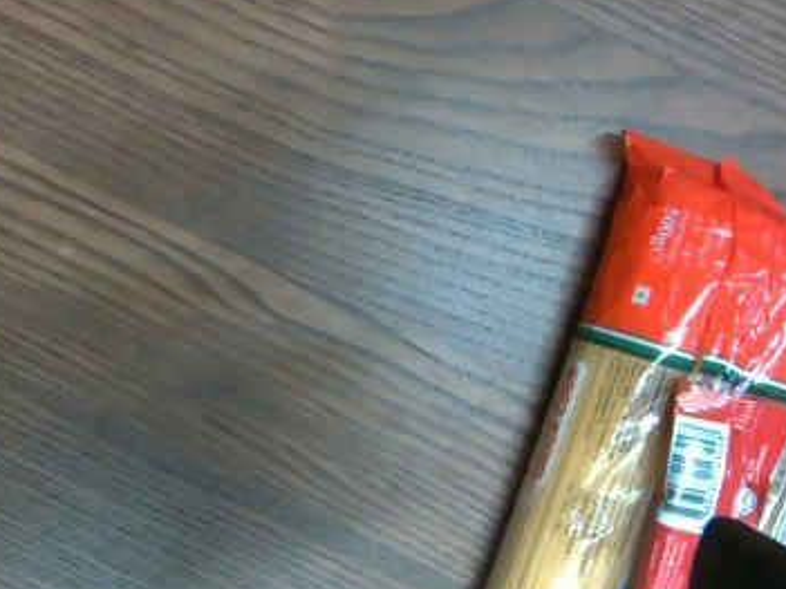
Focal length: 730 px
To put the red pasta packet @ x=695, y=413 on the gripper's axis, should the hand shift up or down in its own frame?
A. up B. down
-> B.
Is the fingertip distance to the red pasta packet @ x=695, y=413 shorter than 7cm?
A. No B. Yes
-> A.
